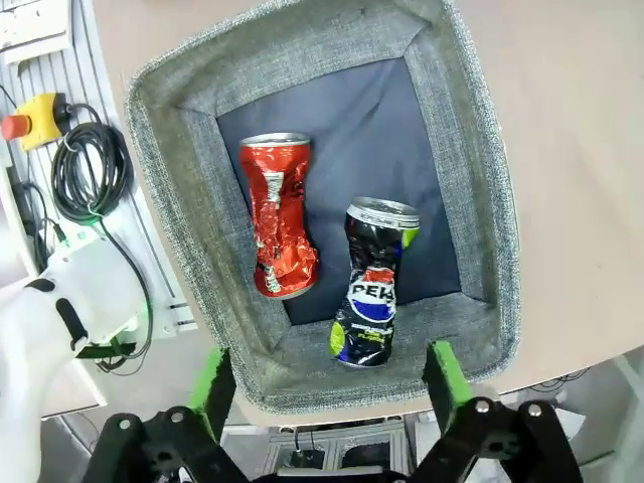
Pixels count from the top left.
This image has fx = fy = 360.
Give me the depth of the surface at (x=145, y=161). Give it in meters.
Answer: 0.22 metres
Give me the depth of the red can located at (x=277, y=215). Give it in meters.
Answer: 0.26 metres
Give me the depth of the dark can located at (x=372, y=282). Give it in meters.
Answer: 0.27 metres
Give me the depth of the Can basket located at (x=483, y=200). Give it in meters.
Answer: 0.24 metres
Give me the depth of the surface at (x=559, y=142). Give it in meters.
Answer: 0.25 metres
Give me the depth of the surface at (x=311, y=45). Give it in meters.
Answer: 0.25 metres
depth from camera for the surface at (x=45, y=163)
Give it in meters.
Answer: 0.47 metres
